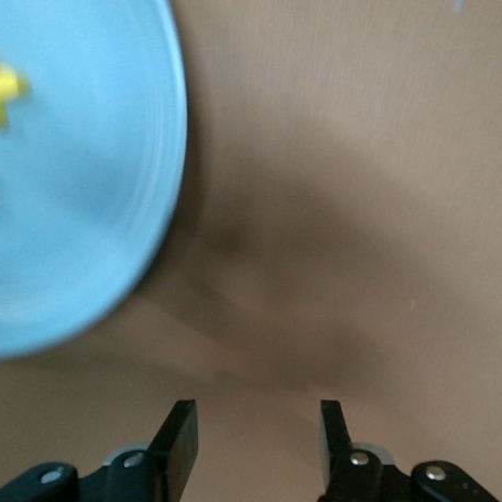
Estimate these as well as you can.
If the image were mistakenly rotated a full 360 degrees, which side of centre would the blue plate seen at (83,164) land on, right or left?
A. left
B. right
A
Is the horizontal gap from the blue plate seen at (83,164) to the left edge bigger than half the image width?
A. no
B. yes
A
